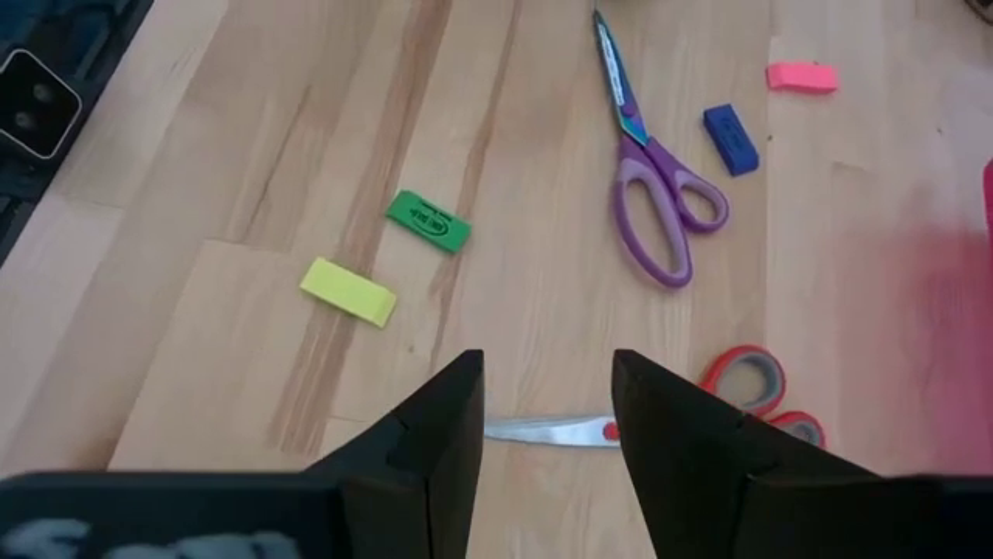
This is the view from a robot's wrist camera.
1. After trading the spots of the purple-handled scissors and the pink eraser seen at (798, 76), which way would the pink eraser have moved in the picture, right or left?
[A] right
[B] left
B
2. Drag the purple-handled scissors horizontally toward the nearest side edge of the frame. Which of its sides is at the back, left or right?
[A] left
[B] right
A
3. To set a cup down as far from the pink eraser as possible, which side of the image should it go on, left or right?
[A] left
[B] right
A
